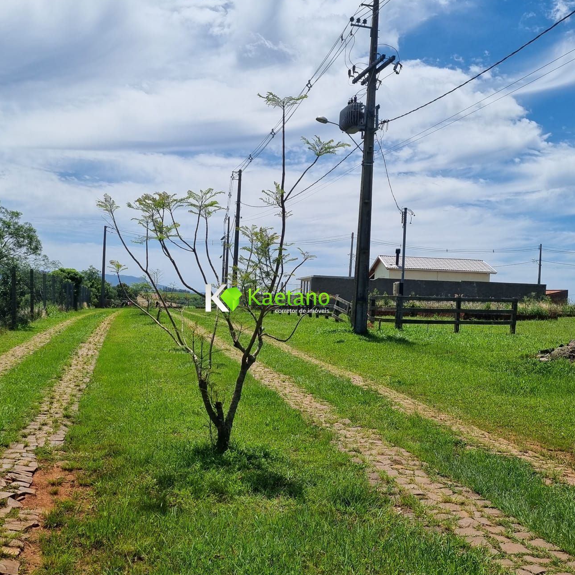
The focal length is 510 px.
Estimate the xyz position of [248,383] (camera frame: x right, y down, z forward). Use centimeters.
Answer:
(-66, 162, 849)

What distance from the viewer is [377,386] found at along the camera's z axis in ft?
28.4

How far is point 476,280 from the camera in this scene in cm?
5184

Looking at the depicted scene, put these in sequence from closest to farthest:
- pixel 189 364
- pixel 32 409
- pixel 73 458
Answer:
pixel 73 458 → pixel 32 409 → pixel 189 364

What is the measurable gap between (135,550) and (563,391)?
280 inches

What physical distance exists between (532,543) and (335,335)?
37.5 ft

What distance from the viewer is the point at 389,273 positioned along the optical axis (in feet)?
165

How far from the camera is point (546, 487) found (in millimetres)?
4296

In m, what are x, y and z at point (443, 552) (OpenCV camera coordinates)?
(0.94, 1.60, 3.07)

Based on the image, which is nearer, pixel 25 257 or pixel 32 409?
pixel 32 409

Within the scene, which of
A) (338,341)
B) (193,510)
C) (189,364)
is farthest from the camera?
(338,341)

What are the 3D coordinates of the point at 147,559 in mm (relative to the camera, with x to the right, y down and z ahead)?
(-819, 1598, 2914)

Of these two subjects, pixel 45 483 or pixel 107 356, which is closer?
pixel 45 483

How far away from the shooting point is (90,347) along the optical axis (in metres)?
12.9

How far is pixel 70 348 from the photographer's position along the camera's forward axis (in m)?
12.1

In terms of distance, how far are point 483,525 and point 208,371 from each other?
2893 mm

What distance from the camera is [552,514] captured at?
3754 mm

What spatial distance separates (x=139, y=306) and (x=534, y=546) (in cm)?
355

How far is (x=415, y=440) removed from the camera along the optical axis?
560 cm

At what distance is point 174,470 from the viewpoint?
4.26 metres

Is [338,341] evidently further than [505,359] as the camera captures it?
Yes

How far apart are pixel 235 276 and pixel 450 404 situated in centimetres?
440

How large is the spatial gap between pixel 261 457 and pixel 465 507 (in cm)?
182
